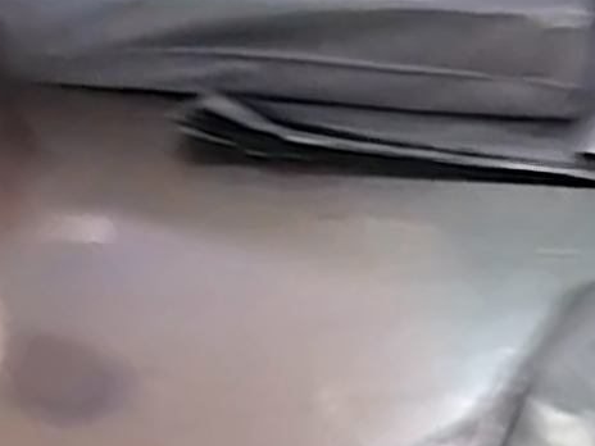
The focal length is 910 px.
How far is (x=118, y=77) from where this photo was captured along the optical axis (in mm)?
819

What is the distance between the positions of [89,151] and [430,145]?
12.89 inches

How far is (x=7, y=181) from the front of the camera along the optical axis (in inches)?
36.49

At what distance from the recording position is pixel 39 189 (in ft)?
3.080

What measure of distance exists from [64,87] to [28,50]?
4.5cm

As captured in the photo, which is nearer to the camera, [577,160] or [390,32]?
[577,160]

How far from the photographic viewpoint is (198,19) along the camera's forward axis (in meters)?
0.826

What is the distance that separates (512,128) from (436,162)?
7.6 cm

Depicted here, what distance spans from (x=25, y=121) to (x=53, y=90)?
0.178ft

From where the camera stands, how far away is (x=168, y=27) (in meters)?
0.819

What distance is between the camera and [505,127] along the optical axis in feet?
2.690

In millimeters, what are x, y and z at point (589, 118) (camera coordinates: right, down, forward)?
(259, -93, 800)

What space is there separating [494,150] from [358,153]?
121 mm

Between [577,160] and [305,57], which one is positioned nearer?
[577,160]

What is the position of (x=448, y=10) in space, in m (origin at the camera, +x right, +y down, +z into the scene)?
(0.144, -0.203, 0.861)

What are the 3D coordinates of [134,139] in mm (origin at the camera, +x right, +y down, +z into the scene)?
(-153, -79, 855)

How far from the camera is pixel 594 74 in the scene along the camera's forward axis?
0.820 m

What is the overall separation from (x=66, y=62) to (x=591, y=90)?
46.6 cm

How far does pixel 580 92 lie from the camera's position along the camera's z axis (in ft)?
2.650

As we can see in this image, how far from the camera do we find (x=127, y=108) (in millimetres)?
839
